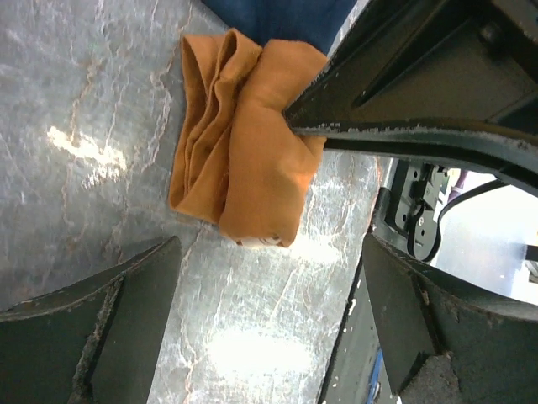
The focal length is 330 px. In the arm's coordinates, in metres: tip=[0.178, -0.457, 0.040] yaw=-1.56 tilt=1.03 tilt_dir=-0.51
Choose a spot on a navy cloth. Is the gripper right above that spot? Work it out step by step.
Navy cloth: at (311, 21)
Spot straight below the gripper: (231, 237)
Offset right in the image ~ 0.028 m
Offset up in the image ~ 0.110 m
Image right, in the arm's axes = (cos(yaw), sin(yaw)) = (cos(-1.56), sin(-1.56)) = (0.011, -1.000)
Image up, in the arm's axes = (-sin(yaw), cos(yaw)) = (1.000, 0.011)
Move = offset right * image right + offset up * image up = 0.028 * (0.011, -1.000) + 0.110 * (1.000, 0.011) = (0.110, -0.027) m
Target = tip + move = (0.178, -0.457) + (0.110, -0.027) = (0.288, -0.484) m
Distance to move = sqrt(0.110**2 + (-0.027)**2) = 0.113 m
Lined up (within 0.02 m)? 0.113 >= 0.02, so no
